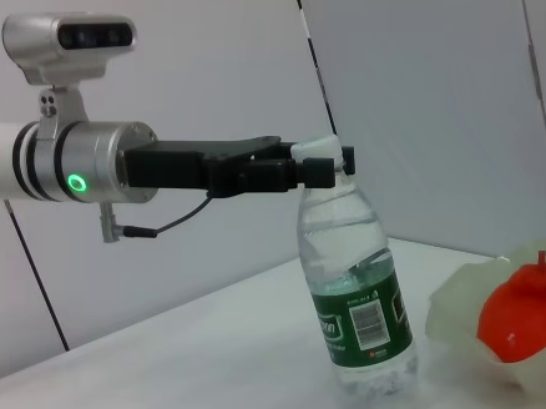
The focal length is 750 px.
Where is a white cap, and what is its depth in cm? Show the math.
Position in the image: (327, 147)
Edges: (291, 150), (342, 150)
Span in the image = 342 - 291 = 51 px
True span ≈ 3.4 cm
Distance from the camera = focal length * true span / span in the image = 750 * 3.4 / 51 = 50.0 cm
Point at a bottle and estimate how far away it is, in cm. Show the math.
Position in the image: (345, 256)
Edges: (309, 286), (393, 263)
Span in the image = sqrt((393 - 309)^2 + (286 - 263)^2) = 87 px
True span ≈ 6.1 cm
Distance from the camera = focal length * true span / span in the image = 750 * 6.1 / 87 = 52.6 cm
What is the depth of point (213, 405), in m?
0.63
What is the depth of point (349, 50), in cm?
89.9
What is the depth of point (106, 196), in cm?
51.9
